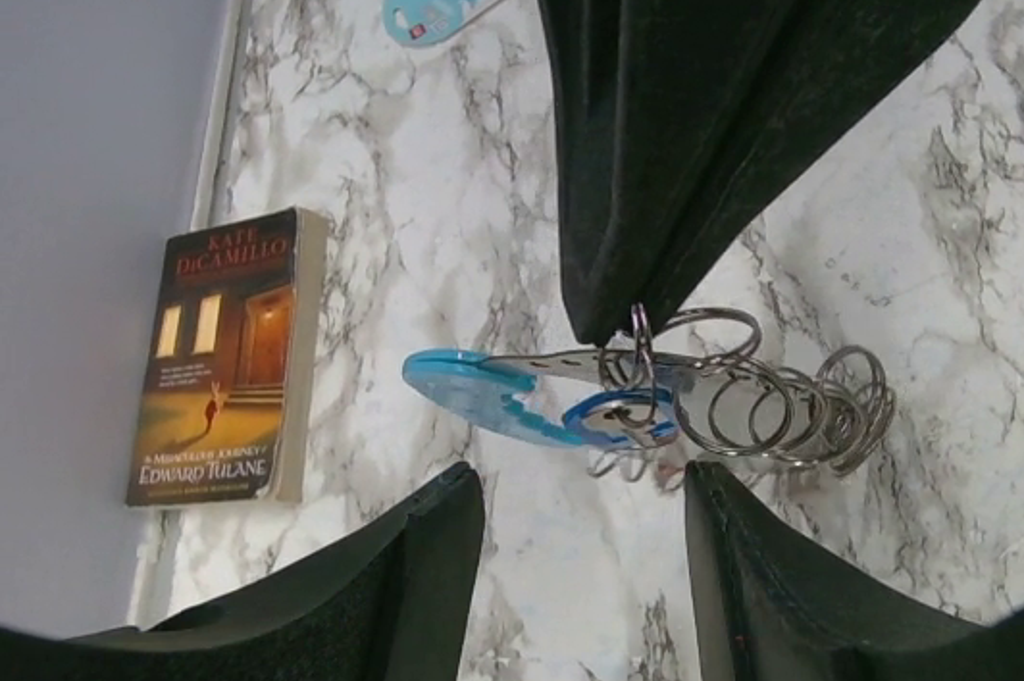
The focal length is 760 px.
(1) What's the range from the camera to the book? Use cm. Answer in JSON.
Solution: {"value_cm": 50.5}
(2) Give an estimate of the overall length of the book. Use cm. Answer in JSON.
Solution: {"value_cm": 19.4}
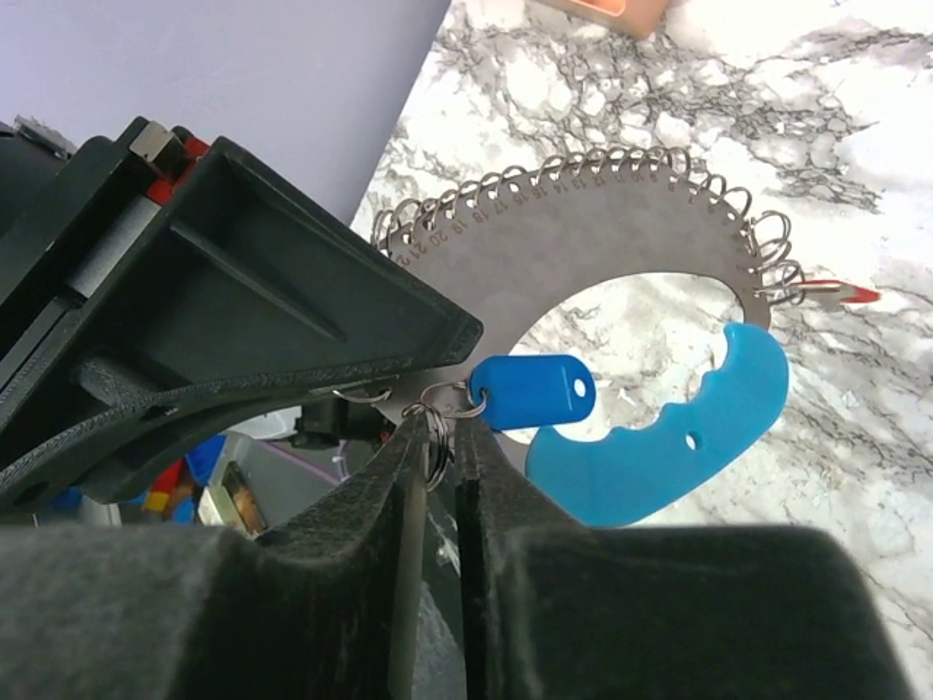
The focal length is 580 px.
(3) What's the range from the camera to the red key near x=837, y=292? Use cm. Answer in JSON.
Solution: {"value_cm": 36.2}
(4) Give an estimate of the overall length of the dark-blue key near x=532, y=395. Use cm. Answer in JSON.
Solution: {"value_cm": 3.8}
